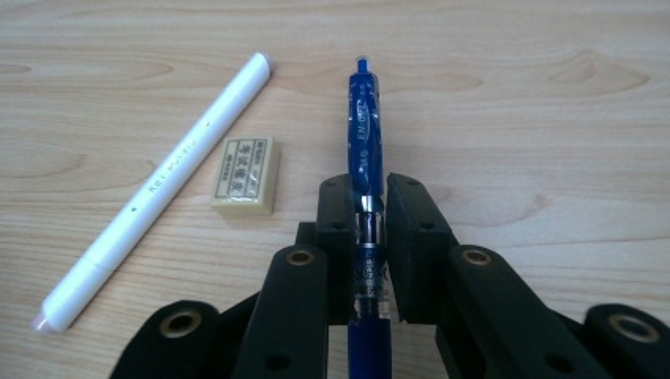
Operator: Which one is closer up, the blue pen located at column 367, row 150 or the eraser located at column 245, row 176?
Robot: blue pen
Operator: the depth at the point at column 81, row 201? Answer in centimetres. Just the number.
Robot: 16.0
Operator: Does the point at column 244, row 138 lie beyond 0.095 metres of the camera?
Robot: yep
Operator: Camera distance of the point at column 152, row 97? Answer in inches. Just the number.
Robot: 7.3
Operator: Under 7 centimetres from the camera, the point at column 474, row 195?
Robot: nope
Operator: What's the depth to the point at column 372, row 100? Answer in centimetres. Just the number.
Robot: 11.6
